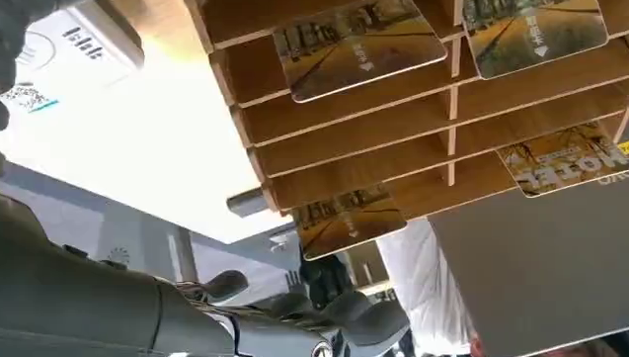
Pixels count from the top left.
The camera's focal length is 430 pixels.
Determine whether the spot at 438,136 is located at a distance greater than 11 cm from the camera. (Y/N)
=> Y
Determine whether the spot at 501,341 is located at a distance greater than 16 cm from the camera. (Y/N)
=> Y
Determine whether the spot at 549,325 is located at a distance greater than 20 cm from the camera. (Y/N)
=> Y
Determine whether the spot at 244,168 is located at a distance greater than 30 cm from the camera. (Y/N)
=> Y
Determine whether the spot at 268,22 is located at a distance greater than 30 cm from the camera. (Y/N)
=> N
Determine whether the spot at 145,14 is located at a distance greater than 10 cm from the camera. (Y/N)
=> Y
